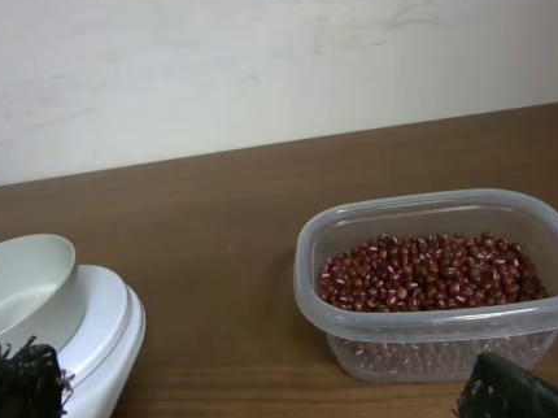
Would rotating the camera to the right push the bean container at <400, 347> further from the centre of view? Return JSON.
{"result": "no"}
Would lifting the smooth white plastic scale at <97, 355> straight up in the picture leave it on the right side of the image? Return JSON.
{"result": "no"}
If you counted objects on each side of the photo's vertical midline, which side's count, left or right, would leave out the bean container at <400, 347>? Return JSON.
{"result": "left"}
